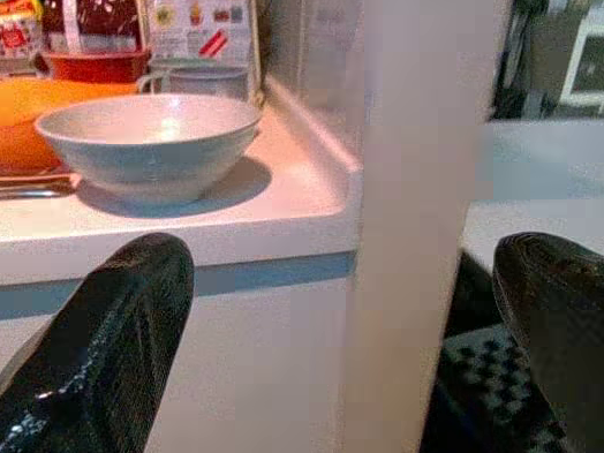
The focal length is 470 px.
How far off is the white pillar @ (424, 172) from whoever took this picture? Roughly is fine. Answer: The distance from the camera to the white pillar @ (424, 172) comes out to 34 cm.
Which has the lower depth value, the spot at pixel (304, 273) or the spot at pixel (416, 84)? Answer: Between the spot at pixel (416, 84) and the spot at pixel (304, 273), the nearer to the camera turns out to be the spot at pixel (416, 84).
distance from camera to the spot at pixel (67, 332)? Roughly is fine. Answer: The estimated depth of the spot at pixel (67, 332) from the camera is 6 cm.
Compute the norm of the vector from the white pillar @ (424, 172) to the spot at pixel (259, 393). Roughly is fine. Answer: The straight-line distance between the white pillar @ (424, 172) and the spot at pixel (259, 393) is 24 cm.
In this picture, how far from the camera is the spot at pixel (440, 236)? Roughly is fine. Answer: The distance between the lens and the spot at pixel (440, 236) is 37 cm.
